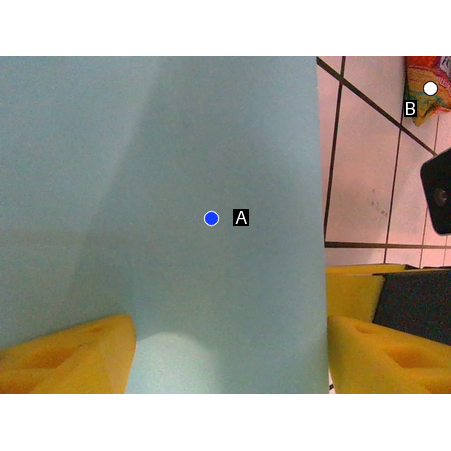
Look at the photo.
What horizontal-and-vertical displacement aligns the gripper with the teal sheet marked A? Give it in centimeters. 0.6 left; 3.3 up
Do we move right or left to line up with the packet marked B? right
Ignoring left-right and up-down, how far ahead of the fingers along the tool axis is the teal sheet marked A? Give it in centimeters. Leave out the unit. 1.7
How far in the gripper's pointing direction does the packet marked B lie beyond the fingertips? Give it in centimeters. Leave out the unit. 17.2
